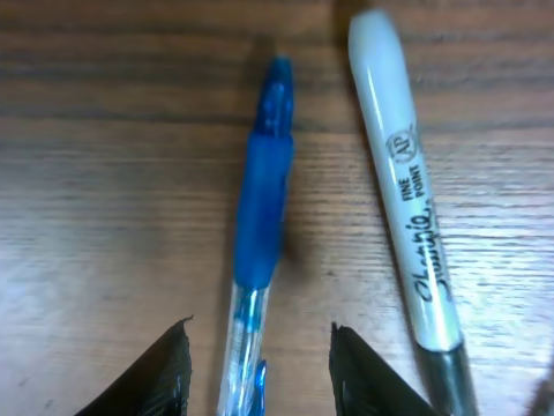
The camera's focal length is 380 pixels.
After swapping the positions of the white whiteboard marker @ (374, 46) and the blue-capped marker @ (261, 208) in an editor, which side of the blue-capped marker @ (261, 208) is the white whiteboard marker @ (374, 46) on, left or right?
left
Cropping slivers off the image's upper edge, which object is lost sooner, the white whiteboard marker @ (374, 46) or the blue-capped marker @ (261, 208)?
the white whiteboard marker
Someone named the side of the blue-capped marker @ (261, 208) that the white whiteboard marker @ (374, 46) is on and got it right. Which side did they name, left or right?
right
